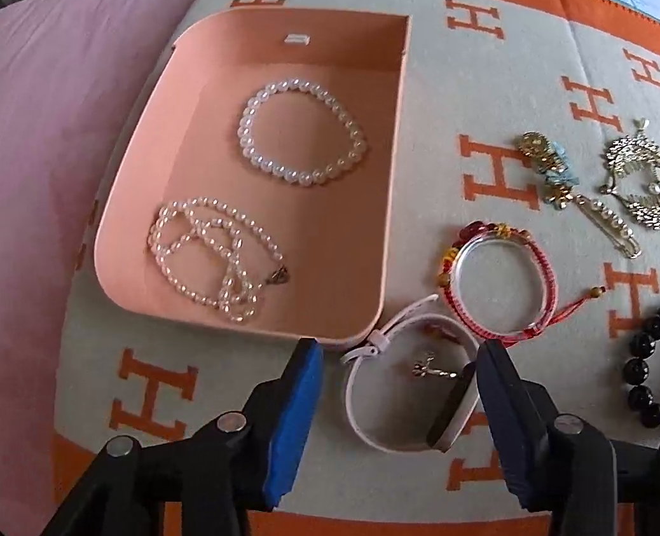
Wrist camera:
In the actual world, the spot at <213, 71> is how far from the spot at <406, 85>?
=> about 12.4 cm
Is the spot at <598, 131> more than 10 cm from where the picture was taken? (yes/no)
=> yes
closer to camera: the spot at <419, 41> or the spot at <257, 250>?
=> the spot at <257, 250>
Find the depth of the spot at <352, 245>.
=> about 19.2 cm
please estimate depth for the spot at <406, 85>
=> about 22.5 cm
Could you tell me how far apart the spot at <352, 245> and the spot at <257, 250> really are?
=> about 4.7 cm
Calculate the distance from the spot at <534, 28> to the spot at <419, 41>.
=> about 10.8 cm
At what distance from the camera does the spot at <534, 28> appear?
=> about 24.3 cm
